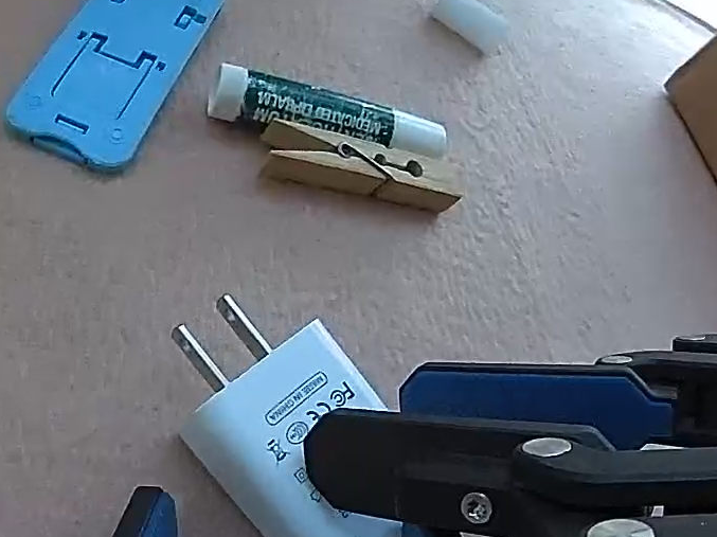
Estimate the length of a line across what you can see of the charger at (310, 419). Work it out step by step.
Real size ≈ 3.7 cm
Endpoints: (223, 489), (362, 378)
Size in pixels = sqrt((362 - 223)^2 + (489 - 378)^2) = 178 px
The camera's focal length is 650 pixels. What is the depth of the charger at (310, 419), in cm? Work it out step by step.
Depth = focal length * real size / size in pixels = 650 * 3.7 / 178 = 13.5 cm
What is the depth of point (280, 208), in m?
0.173
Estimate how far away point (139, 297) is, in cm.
15.0
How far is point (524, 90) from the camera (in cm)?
24.0
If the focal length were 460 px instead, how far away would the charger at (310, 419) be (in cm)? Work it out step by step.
Depth = focal length * real size / size in pixels = 460 * 3.7 / 178 = 9.6 cm
